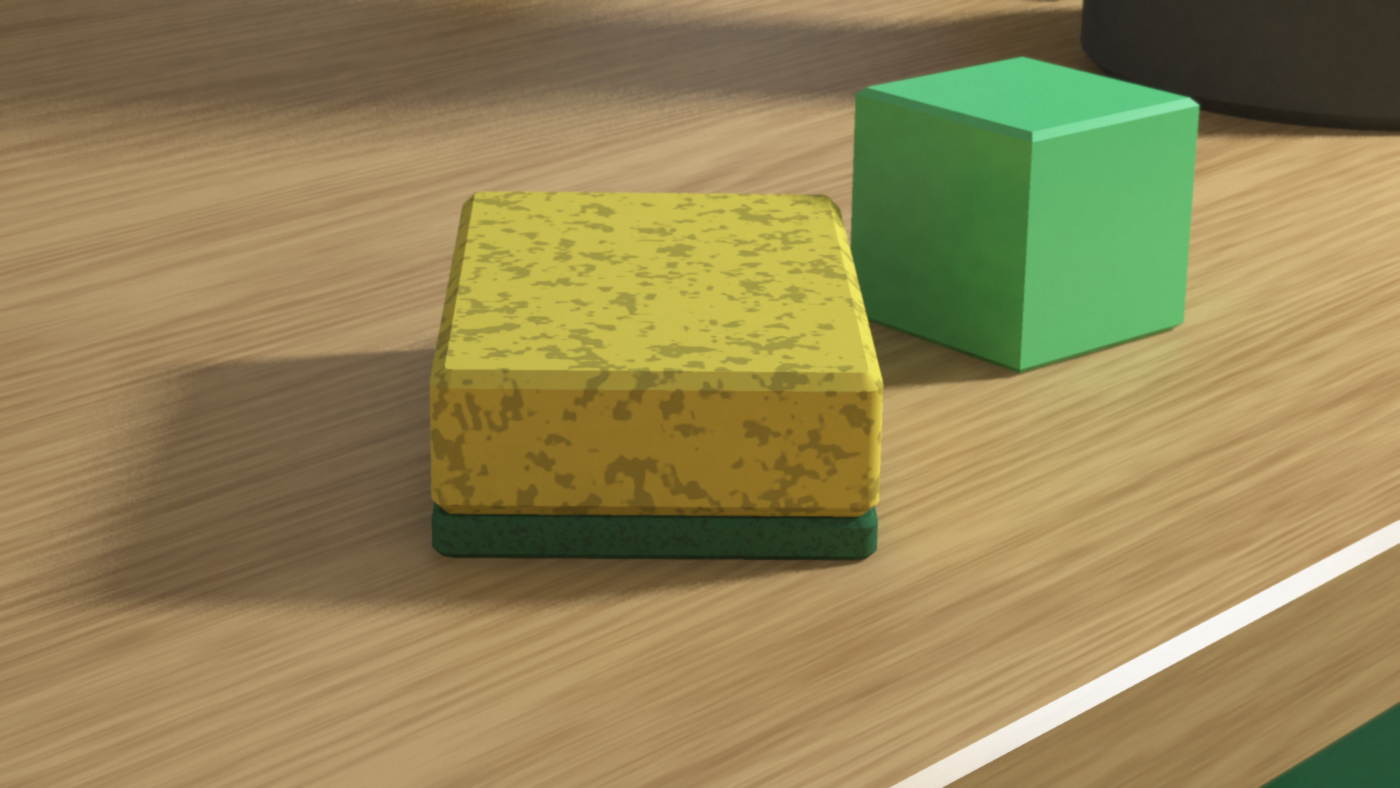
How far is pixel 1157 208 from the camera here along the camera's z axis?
1.639 ft

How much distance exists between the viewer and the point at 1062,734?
37.1 cm

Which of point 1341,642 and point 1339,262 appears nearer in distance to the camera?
point 1341,642

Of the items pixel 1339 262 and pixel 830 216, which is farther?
pixel 1339 262

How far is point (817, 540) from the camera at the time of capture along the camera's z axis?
1.350 feet

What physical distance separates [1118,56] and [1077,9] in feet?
0.285

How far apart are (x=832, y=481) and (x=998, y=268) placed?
0.089 m

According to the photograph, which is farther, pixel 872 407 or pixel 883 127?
pixel 883 127

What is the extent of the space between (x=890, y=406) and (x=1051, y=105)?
5.9 centimetres

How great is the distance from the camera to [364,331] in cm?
50.4

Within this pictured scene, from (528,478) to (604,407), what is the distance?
0.047ft

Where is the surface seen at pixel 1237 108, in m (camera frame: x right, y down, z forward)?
(0.114, -0.061, 0.651)

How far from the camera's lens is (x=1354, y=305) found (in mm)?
527

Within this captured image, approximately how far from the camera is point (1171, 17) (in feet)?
2.148

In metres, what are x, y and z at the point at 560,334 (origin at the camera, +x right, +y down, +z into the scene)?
(-0.019, -0.008, 0.419)

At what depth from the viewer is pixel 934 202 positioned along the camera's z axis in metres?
0.494

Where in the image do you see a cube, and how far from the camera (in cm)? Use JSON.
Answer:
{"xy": [1022, 210], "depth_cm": 48.0}

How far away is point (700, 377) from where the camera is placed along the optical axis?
15.94 inches
